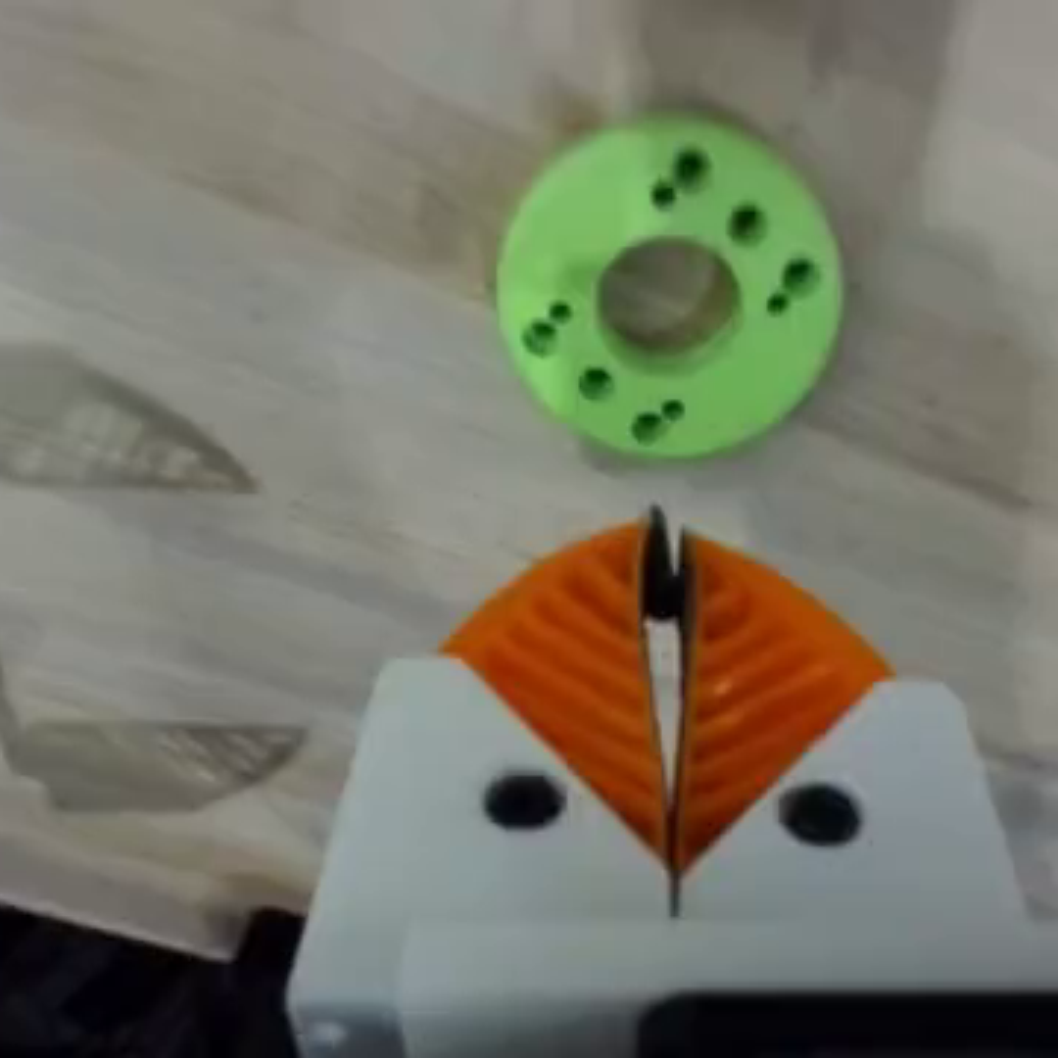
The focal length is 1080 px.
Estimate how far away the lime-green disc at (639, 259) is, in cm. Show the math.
True size ≈ 8.8 cm
Edge pixels: (548, 168), (789, 409)
Size in pixels = √((789 − 548)² + (409 − 168)²) = 341 px
Depth = focal length × true size / size in pixels = 1080 × 8.8 / 341 = 27.9 cm
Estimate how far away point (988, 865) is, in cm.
13.1
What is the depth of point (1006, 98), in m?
0.264
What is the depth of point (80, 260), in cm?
28.6
